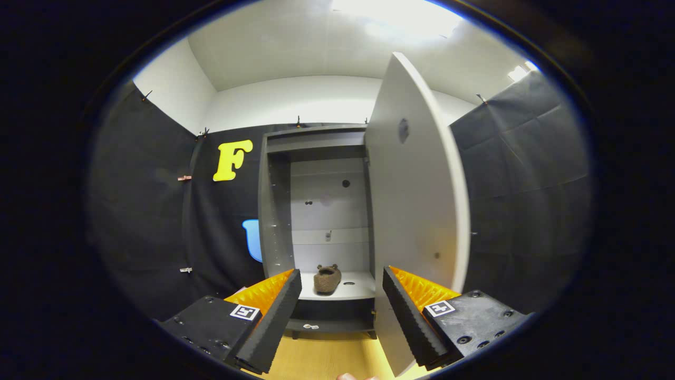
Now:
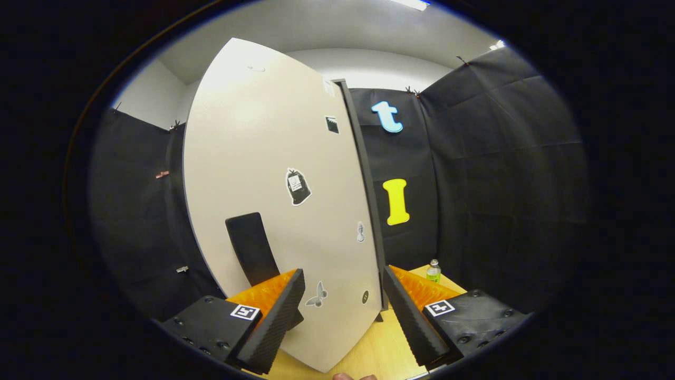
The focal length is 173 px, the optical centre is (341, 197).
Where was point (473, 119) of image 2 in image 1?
[484, 160]
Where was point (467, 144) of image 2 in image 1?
[476, 185]
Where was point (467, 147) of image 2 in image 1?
[476, 188]
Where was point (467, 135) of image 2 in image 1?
[477, 177]
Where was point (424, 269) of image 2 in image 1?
hidden
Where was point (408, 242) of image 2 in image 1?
hidden
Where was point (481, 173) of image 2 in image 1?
[486, 214]
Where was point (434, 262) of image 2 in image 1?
hidden
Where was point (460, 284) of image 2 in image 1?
hidden
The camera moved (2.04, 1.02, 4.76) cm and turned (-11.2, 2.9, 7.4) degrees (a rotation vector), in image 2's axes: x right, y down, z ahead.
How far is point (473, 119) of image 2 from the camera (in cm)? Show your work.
Same point in image 1: (484, 160)
Lens distortion: too large to triangulate
Depth by eye: about 64.0 cm
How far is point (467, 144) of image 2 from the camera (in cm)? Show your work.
Same point in image 1: (476, 185)
Lens distortion: too large to triangulate
Depth by eye: about 74.8 cm
